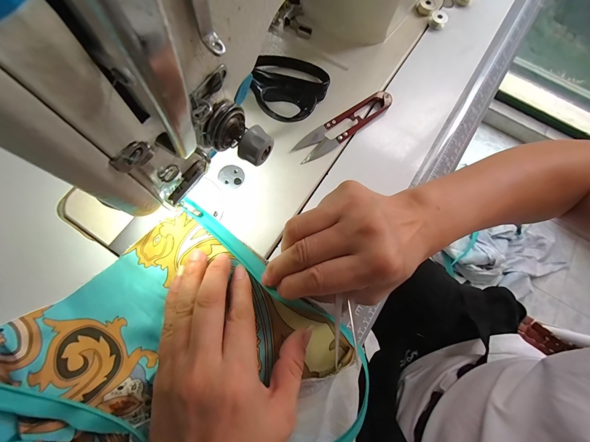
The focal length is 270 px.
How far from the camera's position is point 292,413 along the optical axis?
0.183 metres

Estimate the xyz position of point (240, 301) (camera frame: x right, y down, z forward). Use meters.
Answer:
(-0.040, 0.059, 0.196)

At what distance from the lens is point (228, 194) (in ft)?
0.814

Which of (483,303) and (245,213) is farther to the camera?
(483,303)

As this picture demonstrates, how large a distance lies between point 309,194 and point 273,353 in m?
0.142

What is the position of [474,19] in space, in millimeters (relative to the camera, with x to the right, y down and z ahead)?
(225, -254, 335)

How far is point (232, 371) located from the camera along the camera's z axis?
0.519 ft

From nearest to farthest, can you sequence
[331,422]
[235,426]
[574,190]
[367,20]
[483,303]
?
[235,426] → [331,422] → [574,190] → [367,20] → [483,303]

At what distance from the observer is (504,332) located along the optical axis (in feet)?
1.323

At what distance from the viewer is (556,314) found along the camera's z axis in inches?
39.44

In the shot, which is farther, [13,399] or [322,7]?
[322,7]

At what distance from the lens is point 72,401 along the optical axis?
17.6 centimetres

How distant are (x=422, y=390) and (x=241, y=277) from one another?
0.313 m

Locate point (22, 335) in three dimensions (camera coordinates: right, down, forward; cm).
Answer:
(-19.1, 8.1, 18.7)

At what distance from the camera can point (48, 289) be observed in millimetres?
218

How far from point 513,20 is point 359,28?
0.725ft

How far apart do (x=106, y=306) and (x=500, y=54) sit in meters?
0.503

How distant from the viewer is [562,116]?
1125mm

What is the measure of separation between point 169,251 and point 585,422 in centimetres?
33.4

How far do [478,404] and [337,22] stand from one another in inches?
17.36

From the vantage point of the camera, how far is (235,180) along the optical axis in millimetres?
251

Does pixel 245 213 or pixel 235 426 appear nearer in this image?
pixel 235 426

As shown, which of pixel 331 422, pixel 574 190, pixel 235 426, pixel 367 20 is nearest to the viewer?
pixel 235 426
